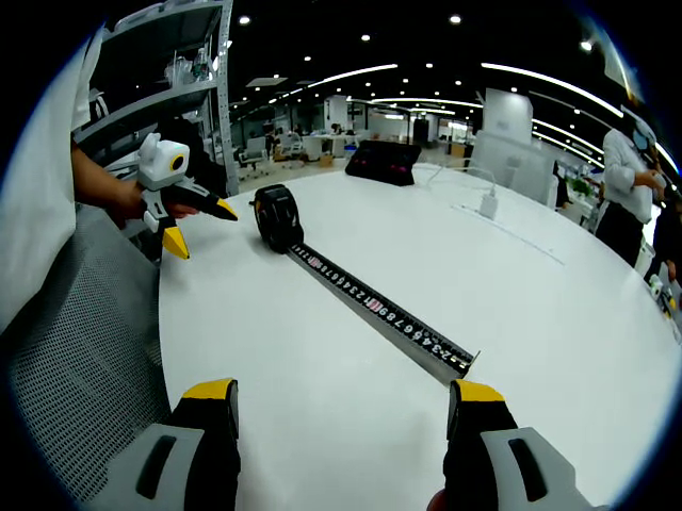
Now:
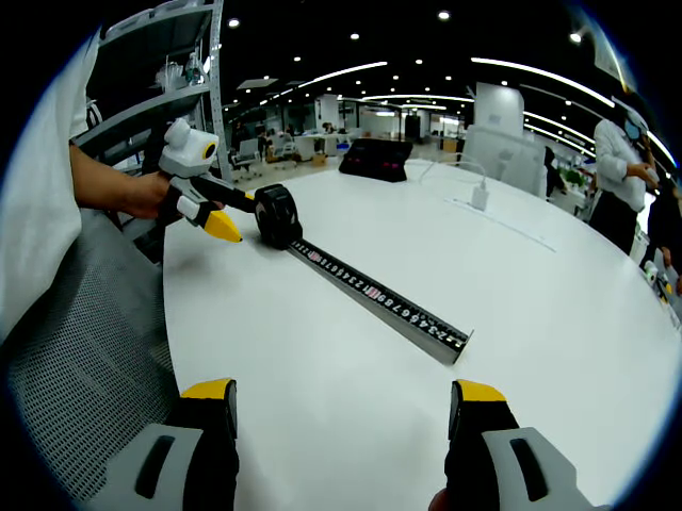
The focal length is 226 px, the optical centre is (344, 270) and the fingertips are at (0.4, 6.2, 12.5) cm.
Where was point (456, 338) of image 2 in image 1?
[460, 358]
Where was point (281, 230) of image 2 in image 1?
[281, 233]
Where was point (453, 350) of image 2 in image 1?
[457, 372]
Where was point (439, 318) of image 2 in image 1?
[443, 336]
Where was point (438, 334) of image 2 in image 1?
[442, 354]
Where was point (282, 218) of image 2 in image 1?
[283, 220]
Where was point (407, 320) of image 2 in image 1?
[409, 337]
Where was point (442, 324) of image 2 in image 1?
[447, 342]
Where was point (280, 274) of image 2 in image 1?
[279, 277]
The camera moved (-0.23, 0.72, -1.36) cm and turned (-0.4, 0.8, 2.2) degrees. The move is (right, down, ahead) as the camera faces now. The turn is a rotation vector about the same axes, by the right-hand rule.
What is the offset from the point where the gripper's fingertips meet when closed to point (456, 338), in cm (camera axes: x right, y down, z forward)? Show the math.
In image 1: (460, 358)
Lens distortion: too large to triangulate
Depth ≈ 16.4 cm
Right of the camera ≈ 9.2 cm
Down from the camera ≈ 5.6 cm
Offset = (right, down, depth) - fingertips = (9.2, 5.6, 16.4) - (0.4, 6.2, 12.5) = (8.8, -0.6, 3.9) cm
Would the fingertips close on that exact spot? no
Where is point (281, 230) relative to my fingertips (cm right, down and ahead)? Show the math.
In image 1: (281, 233)
Lens distortion: small
Corrected for the turn = (281, 233) rotated by (0.4, -0.8, -2.2) degrees = (276, 234)
Disparity in x = 276 - 281 = -5 px, too small to triangulate
Depth ≈ 30.2 cm
Right of the camera ≈ -8.7 cm
Down from the camera ≈ -5.5 cm
Offset = (right, down, depth) - fingertips = (-8.7, -5.5, 30.2) - (0.4, 6.2, 12.5) = (-9.1, -11.7, 17.7) cm
Would the fingertips close on that exact spot? no
